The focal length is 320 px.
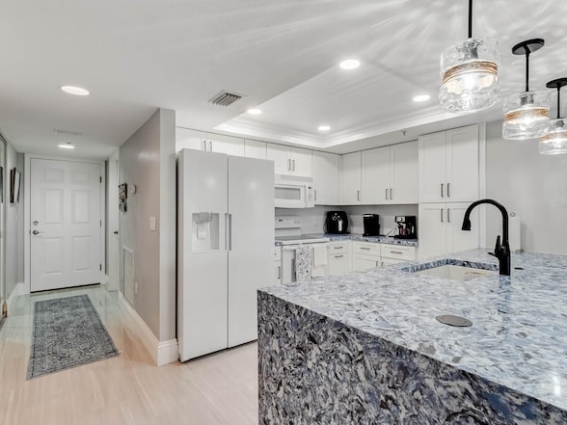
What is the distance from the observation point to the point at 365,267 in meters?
4.30

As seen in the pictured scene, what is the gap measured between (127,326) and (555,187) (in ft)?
14.5

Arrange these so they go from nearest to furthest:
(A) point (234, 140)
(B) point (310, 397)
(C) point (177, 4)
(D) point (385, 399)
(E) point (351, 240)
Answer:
(D) point (385, 399)
(B) point (310, 397)
(C) point (177, 4)
(A) point (234, 140)
(E) point (351, 240)

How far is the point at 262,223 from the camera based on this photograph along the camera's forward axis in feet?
10.5

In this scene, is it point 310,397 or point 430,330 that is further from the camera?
point 310,397

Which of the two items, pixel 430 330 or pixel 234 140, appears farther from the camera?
pixel 234 140

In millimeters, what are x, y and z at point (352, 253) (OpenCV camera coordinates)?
(953, 569, 4476)

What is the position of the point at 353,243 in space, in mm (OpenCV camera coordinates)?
(967, 423, 4477)

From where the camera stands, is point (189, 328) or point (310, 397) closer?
point (310, 397)

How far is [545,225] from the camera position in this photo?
2928mm

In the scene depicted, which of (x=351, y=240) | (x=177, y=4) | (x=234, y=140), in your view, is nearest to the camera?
(x=177, y=4)

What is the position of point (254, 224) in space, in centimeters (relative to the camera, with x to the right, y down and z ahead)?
(-28, 11, 313)

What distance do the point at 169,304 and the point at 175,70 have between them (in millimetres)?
1871

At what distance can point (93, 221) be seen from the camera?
538 cm

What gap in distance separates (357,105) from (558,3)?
5.60 feet

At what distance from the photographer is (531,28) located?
1685mm

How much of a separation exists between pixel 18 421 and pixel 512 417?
8.59 feet

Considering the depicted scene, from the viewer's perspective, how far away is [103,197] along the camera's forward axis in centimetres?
542

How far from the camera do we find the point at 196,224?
2.86 m

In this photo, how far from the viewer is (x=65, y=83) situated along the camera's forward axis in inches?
84.5

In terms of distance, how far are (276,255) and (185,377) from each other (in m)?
1.61

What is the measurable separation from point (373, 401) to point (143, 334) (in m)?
2.84

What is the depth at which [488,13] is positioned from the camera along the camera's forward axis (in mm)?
1558
